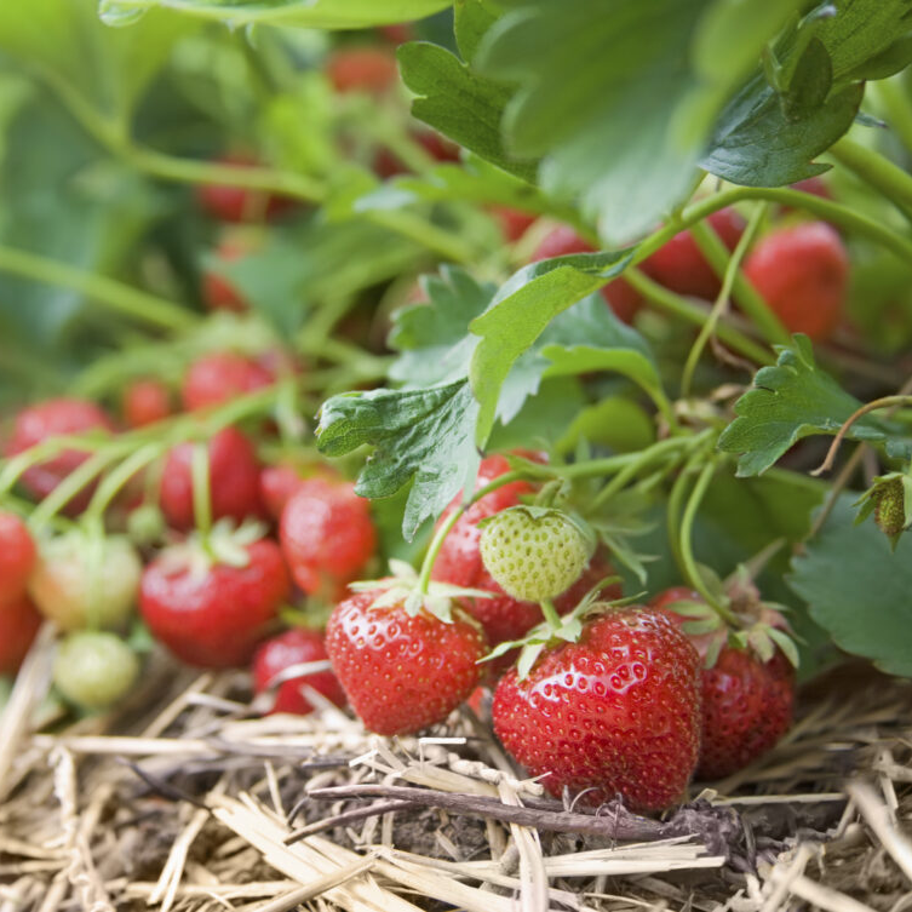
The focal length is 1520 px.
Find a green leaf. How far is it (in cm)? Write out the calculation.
Pixel: (531, 317)
Endpoints: (471, 388), (627, 248)
Size in the image = sqrt((627 - 471)**2 + (388 - 248)**2) = 210 px
Physical size ~ 3.3 cm
Distance = focal length * physical size / size in the image = 1520 * 3.3 / 210 = 23.9 cm
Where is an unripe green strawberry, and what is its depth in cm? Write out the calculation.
Pixel: (535, 551)
Endpoints: (481, 548), (591, 555)
Size in the image = sqrt((591 - 481)**2 + (555 - 548)**2) = 110 px
Physical size ~ 1.9 cm
Distance = focal length * physical size / size in the image = 1520 * 1.9 / 110 = 26.3 cm
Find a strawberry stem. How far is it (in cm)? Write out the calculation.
Pixel: (690, 554)
Endpoints: (689, 476), (727, 625)
Size in the image = sqrt((727 - 689)**2 + (625 - 476)**2) = 154 px
Physical size ~ 2.7 cm
Distance = focal length * physical size / size in the image = 1520 * 2.7 / 154 = 26.6 cm
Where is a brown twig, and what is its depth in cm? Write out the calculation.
Pixel: (509, 812)
Endpoints: (308, 793), (683, 833)
Size in the image = sqrt((683 - 308)**2 + (833 - 793)**2) = 377 px
Physical size ~ 6.3 cm
Distance = focal length * physical size / size in the image = 1520 * 6.3 / 377 = 25.4 cm
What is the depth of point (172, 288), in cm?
51.2
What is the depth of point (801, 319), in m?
0.35
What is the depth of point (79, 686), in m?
0.34
